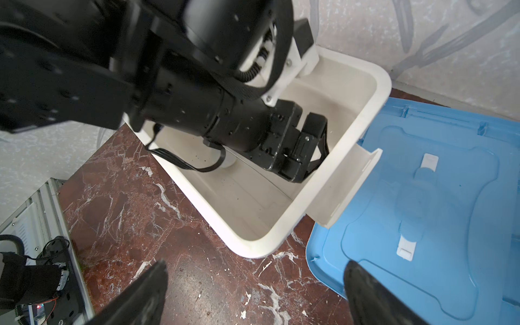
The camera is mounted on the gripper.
Prompt: Was the camera aimed too far left to have the blue lid at (421, 196) centred?
[A] no
[B] yes
Response: [B] yes

Prompt: Is the blue lid at (421, 196) inside a full-height crop that spans from the image's right edge to the gripper?
[A] yes
[B] no
Response: [A] yes

